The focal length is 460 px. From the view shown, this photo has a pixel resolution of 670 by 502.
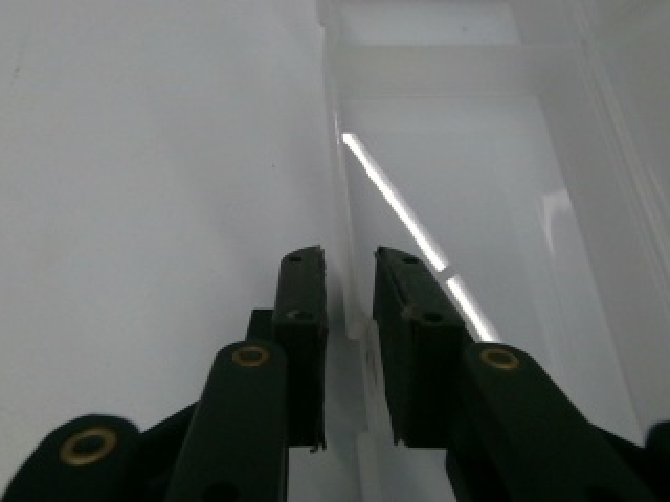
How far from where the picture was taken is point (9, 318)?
0.349 feet

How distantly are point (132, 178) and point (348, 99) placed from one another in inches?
2.71

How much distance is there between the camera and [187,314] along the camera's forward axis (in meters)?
0.11

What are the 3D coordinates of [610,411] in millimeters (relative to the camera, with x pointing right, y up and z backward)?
(60, -35, -103)

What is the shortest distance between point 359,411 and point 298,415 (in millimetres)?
26

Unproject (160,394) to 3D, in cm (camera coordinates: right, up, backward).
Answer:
(-4.1, -3.4, -10.4)

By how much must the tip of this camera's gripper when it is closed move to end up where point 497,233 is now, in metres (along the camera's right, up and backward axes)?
(0.045, 0.014, -0.019)

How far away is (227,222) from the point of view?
0.399 feet

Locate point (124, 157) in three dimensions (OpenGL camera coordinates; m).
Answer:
(-0.060, 0.027, -0.126)

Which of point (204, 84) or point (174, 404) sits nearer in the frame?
point (174, 404)

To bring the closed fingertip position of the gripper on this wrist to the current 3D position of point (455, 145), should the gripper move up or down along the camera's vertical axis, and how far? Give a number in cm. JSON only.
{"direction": "up", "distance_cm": 4.1}

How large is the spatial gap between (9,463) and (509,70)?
0.18 metres

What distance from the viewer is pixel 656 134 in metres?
0.15

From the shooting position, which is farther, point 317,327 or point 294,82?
point 294,82

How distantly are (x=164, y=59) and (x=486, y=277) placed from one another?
0.384ft

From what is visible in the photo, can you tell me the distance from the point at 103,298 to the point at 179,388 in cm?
3.0

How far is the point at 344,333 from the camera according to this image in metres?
0.10

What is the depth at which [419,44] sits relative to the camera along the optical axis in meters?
0.15

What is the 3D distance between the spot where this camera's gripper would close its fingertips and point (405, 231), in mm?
28

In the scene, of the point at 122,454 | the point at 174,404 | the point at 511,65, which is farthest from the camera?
the point at 511,65

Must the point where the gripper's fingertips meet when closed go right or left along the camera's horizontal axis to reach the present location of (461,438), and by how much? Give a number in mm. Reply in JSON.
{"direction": "right", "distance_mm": 19}

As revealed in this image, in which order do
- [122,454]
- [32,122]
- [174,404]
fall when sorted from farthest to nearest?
[32,122], [174,404], [122,454]

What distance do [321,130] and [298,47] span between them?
3.3 centimetres

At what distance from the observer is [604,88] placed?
0.15 metres

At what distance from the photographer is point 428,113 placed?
143mm

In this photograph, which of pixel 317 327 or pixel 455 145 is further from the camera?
pixel 455 145

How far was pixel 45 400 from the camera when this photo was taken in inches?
3.97
